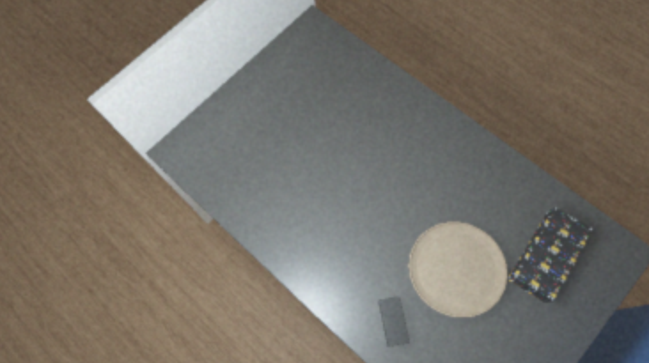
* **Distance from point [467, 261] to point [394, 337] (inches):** 10.8 inches
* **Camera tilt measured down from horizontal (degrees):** 68 degrees
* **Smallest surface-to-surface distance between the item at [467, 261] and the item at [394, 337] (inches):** 1.7 inches
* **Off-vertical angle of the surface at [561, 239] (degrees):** 90 degrees
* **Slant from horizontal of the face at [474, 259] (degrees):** 0 degrees
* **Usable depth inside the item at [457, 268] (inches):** 0.6 inches
